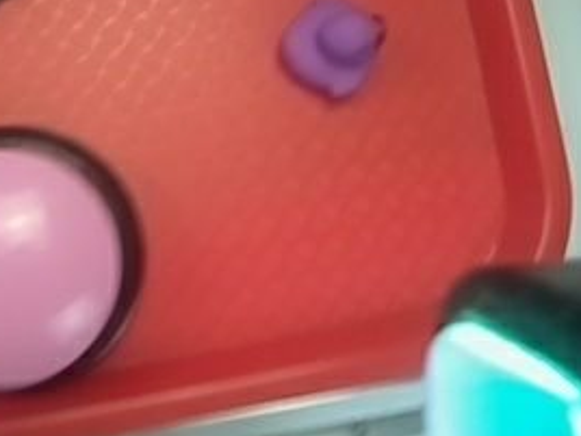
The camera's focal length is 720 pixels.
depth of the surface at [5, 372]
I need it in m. 0.213 m.
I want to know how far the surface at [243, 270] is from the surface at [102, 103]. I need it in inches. 3.0 in.
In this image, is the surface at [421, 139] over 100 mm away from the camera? Yes.
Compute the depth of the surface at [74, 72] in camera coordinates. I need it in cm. 24.2 cm.
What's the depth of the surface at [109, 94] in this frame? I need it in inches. 9.6 in.
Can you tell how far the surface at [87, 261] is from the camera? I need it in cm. 21.3 cm.
